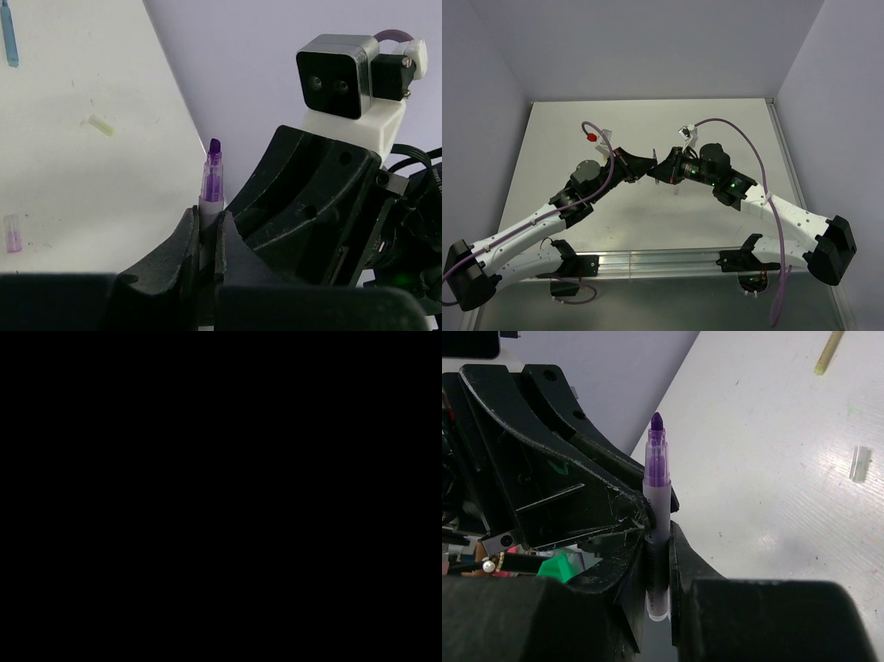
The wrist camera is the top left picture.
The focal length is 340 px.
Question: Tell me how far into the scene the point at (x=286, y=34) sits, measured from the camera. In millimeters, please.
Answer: About 698 mm.

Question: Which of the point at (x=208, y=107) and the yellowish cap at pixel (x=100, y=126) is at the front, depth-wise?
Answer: That would be the yellowish cap at pixel (x=100, y=126).

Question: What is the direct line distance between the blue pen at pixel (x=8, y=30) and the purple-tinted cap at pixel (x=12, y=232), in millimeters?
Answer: Around 258 mm.

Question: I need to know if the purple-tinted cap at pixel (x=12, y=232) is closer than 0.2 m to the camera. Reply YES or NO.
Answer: NO

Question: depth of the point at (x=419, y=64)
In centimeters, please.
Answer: Depth: 18.0 cm.

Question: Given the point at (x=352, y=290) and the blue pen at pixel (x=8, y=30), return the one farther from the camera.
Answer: The farther one is the blue pen at pixel (x=8, y=30).

